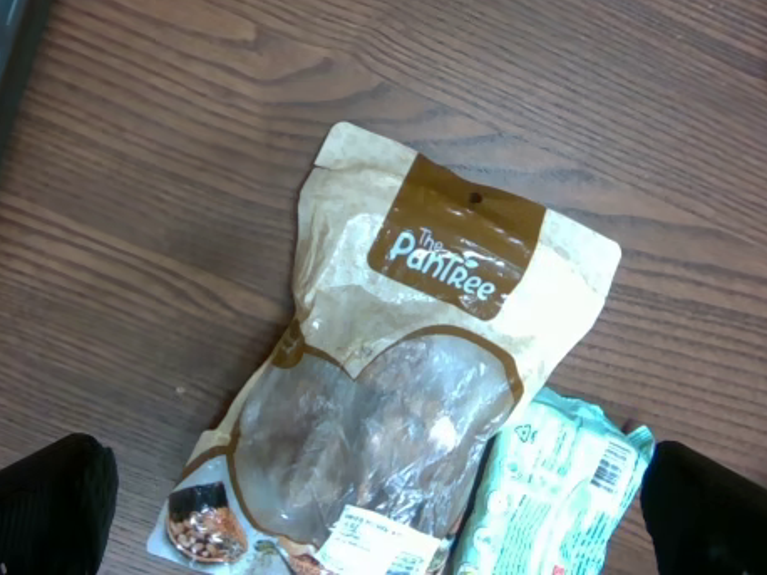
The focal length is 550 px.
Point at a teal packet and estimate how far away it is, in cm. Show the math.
Position in the image: (565, 466)
Endpoints: (484, 474), (617, 524)
Size in the image = √((617 - 484)² + (524 - 474)²) = 142 px
Physical size ≈ 7.2 cm
Depth = focal length · physical size / size in the image = 550 · 7.2 / 142 = 27.9 cm
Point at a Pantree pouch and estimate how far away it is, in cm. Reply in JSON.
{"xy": [449, 279], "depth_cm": 25.1}
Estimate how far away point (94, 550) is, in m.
0.095
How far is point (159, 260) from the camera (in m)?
0.270
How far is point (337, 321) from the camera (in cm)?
24.2
